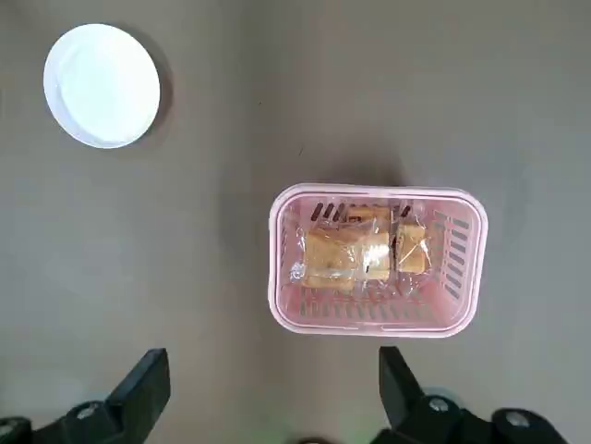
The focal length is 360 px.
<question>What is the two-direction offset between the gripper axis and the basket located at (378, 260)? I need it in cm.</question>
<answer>12.1 centimeters to the right, then 3.6 centimeters down.</answer>
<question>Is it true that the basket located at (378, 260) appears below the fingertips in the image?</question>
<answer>No.</answer>
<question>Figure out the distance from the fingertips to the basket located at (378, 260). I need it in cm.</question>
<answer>~36.4 centimeters.</answer>
